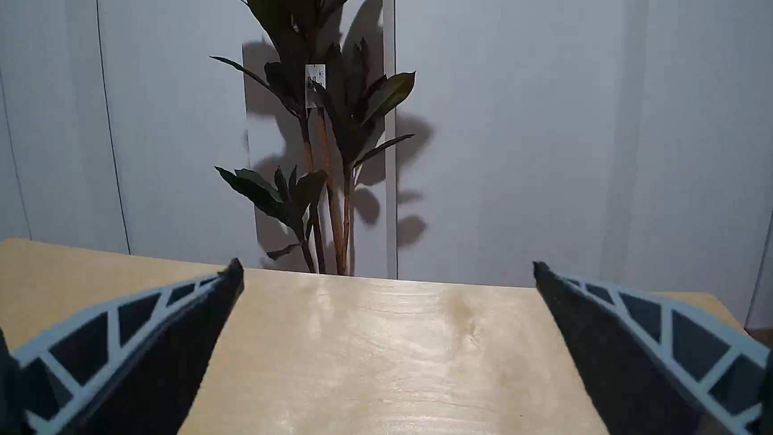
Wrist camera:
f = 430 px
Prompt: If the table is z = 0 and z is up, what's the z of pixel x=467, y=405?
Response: 0 mm.

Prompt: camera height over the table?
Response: 323 mm.

